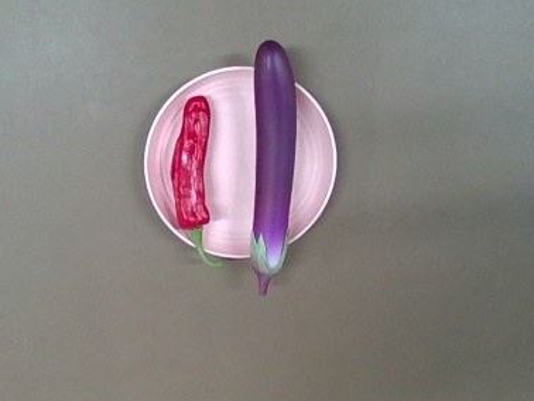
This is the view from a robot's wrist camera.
dist the pink plate at (x=230, y=177) to the chili at (x=192, y=160) in metres?
0.056 m
Give the true size of the eggplant along its longest axis. In metres, please.
0.226 m
Measure the width of the eggplant from the image. In metres, please.
0.037 m
